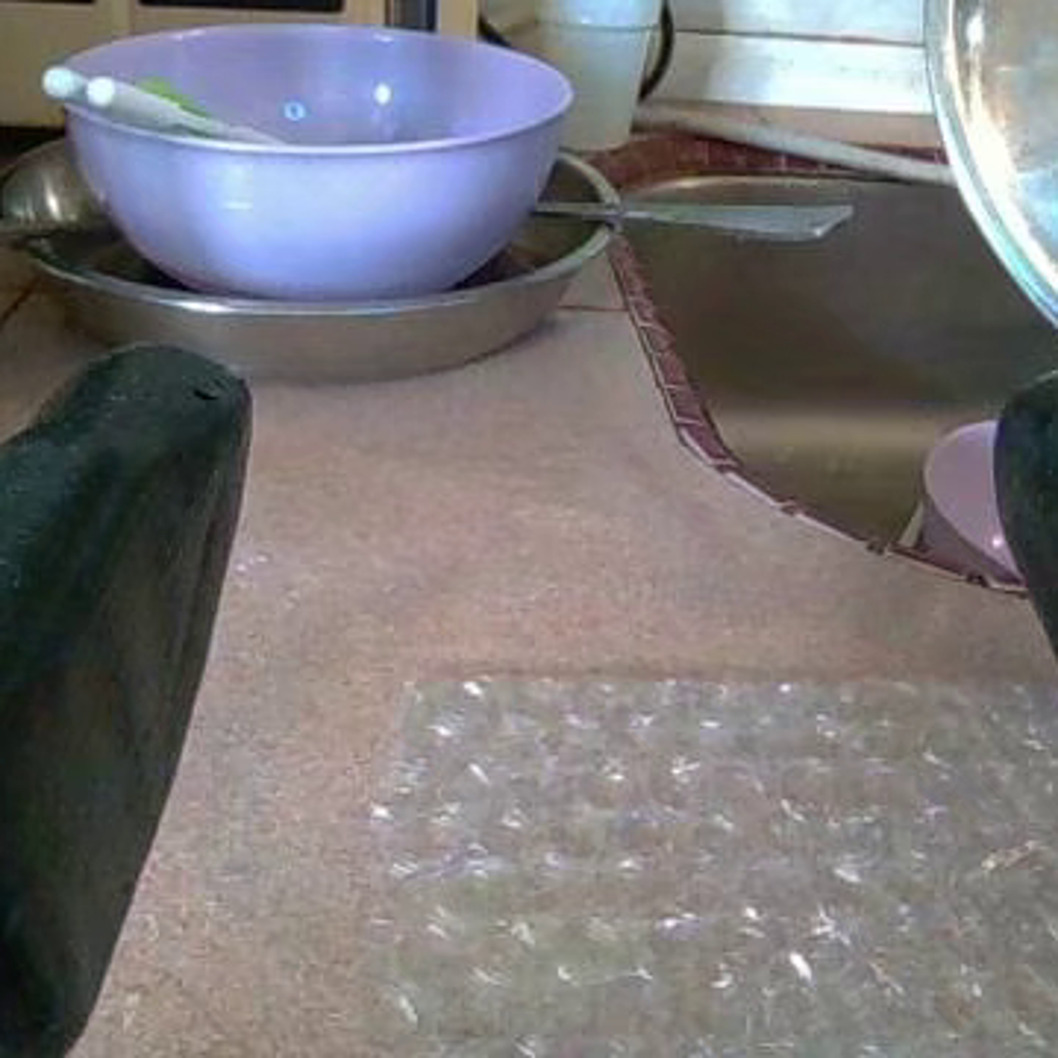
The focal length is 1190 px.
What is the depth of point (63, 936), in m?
0.066
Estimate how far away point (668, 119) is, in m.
0.532
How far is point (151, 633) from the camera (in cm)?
7.7
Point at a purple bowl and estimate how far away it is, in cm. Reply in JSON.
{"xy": [315, 157], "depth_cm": 28.0}
